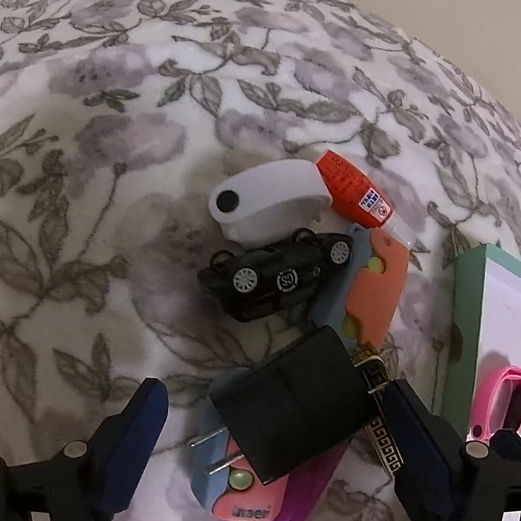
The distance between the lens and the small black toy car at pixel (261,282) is 13 cm.
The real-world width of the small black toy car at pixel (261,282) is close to 3 cm.
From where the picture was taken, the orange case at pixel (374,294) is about 16 cm away.
